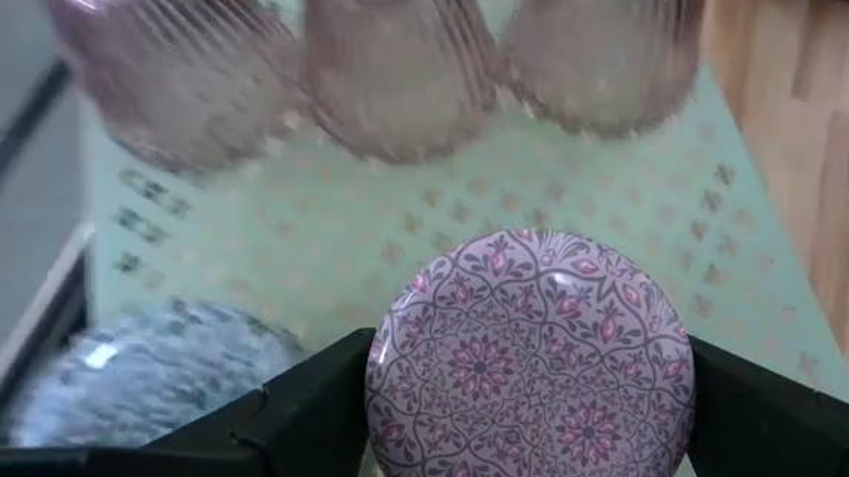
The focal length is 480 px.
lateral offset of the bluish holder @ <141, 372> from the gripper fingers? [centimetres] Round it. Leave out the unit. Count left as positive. 8
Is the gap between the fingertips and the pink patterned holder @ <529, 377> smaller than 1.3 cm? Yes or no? No.
